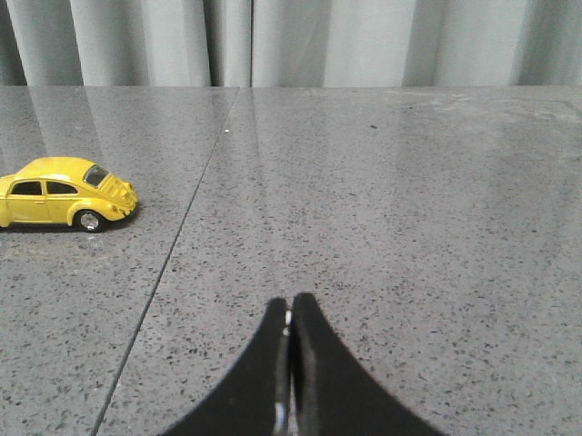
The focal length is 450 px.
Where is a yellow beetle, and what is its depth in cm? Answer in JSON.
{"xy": [69, 191], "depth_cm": 29.2}
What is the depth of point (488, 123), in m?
0.52
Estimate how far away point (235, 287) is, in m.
0.25
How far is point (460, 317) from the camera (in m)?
0.23
